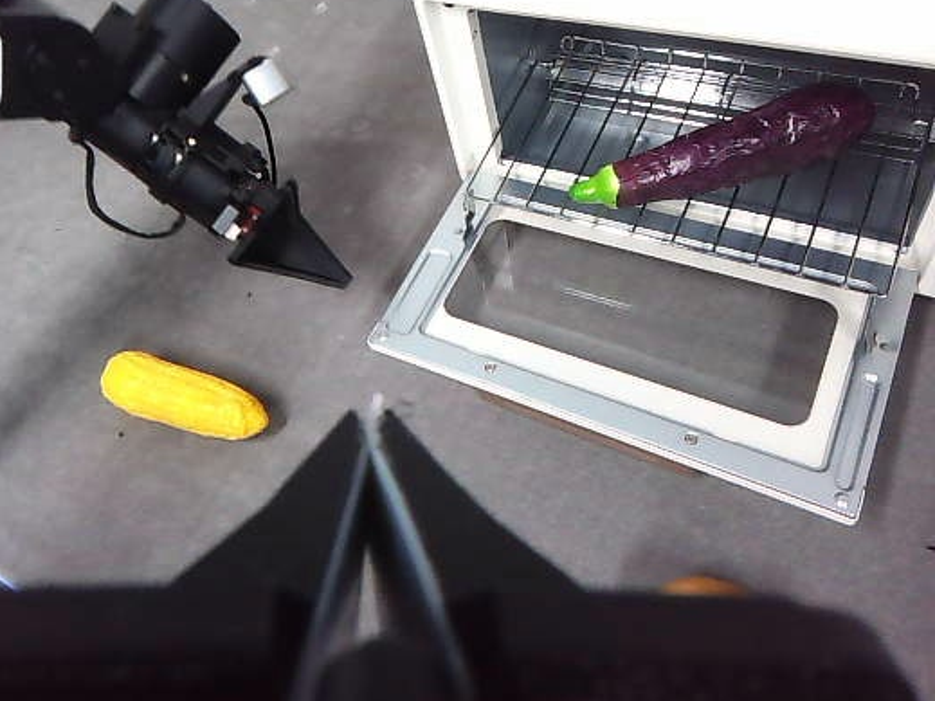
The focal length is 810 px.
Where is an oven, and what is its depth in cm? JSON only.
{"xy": [716, 330], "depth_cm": 52.8}
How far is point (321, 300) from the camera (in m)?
0.62
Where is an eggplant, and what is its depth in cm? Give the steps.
Location: (809, 123)
Endpoints: (712, 124), (733, 184)
Size in the image = sqrt((733 - 712)**2 + (184 - 124)**2) = 64 px
Actual size ~ 3.7 cm
Distance from the camera = focal length * actual size / size in the image = 810 * 3.7 / 64 = 46.8 cm
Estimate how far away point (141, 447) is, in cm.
58.6
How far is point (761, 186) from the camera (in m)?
0.50
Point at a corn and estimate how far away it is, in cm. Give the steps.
Location: (161, 391)
Endpoints: (176, 425), (194, 370)
Size in the image = sqrt((194 - 176)**2 + (425 - 370)**2) = 58 px
Actual size ~ 3.9 cm
Distance from the camera = focal length * actual size / size in the image = 810 * 3.9 / 58 = 54.5 cm
